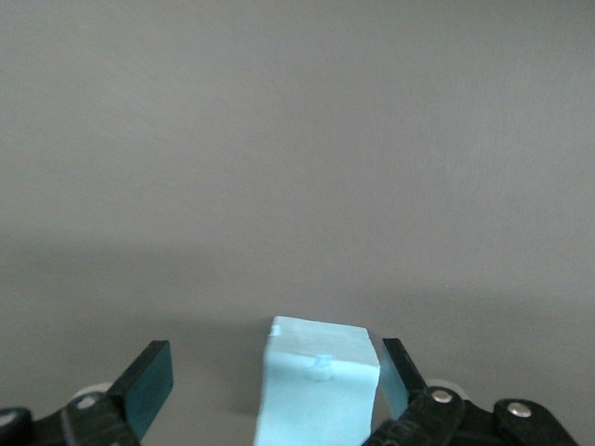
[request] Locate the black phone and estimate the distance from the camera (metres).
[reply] This photo doesn't show any black phone.
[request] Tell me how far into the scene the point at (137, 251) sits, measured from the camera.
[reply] The camera is separated from the point at (137, 251) by 0.253 m.
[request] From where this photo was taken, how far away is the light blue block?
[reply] Looking through the camera, the light blue block is about 0.197 m away.
